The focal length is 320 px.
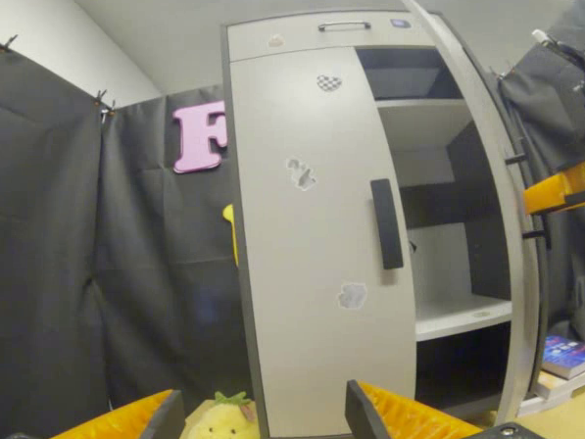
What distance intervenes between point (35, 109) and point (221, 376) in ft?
4.831

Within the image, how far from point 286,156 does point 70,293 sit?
3.325 ft

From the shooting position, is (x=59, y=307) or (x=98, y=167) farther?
(x=98, y=167)

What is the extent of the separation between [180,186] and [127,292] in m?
0.554

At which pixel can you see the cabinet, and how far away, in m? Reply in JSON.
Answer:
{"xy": [322, 34], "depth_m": 0.622}

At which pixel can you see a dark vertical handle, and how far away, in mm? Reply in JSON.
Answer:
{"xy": [386, 222], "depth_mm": 482}

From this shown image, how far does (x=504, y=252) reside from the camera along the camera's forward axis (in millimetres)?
595

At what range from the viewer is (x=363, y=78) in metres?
0.584

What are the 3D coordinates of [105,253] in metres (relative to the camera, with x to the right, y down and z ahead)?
(-0.792, 0.156, 1.155)

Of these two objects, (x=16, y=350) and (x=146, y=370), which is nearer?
(x=16, y=350)

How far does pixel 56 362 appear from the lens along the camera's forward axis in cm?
76.5

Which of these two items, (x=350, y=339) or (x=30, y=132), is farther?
(x=30, y=132)

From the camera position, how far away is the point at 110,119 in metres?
1.315

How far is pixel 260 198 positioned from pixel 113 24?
2958mm

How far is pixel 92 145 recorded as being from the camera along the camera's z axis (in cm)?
123.5

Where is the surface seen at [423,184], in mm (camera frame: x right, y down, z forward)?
(361, -111, 804)

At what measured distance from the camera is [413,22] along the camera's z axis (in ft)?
1.950

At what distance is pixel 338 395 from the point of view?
474 millimetres

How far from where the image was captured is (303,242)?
21.15 inches
